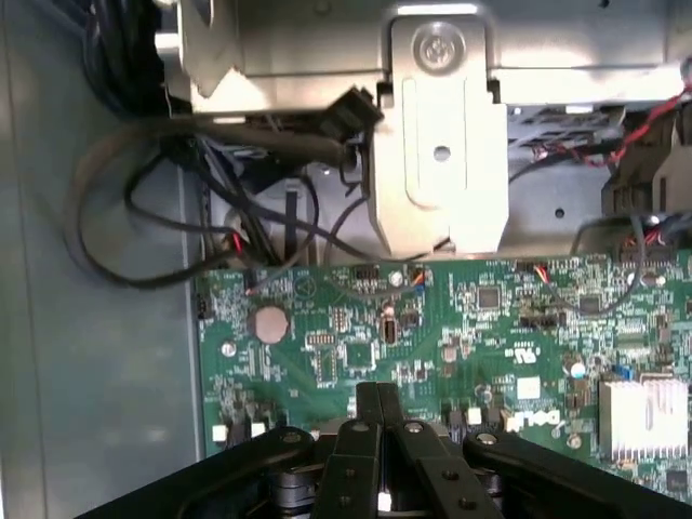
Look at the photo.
Please report how much more distance separates the camera from point 402,374 than from point 483,451. Measure in cm. Answer in a sentence.
Point 402,374 is farther from the camera than point 483,451 by 14.6 cm.

From where this photo was taken, how far away is point 414,228 in cm? Answer in a sentence.
The camera is separated from point 414,228 by 15.3 cm.

Camera-to-point 468,449 range in cm? Answer in a sentence.
Along the camera's viewing axis, point 468,449 is 9.8 cm out.

How far is point 252,490 from me, looking through this camera in cm? Answer in a sentence.
The z-distance from the camera to point 252,490 is 8.8 cm.

What is the distance between the camera and point 444,15 in cm? Answer in a sentence.
The range from the camera to point 444,15 is 15.2 cm.

